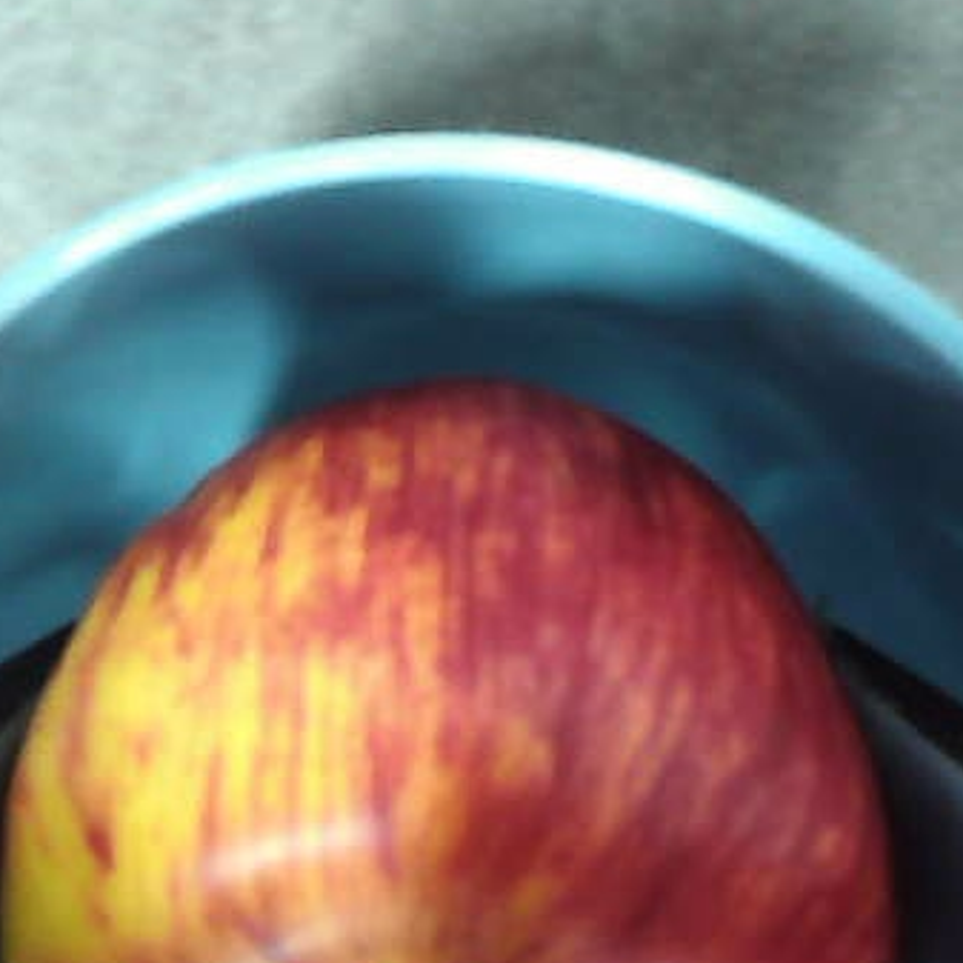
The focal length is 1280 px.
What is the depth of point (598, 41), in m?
0.147
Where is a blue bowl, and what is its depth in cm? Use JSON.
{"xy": [924, 490], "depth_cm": 13.0}
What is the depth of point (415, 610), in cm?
8.6
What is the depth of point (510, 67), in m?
0.149
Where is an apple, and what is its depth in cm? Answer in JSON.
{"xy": [458, 698], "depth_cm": 8.3}
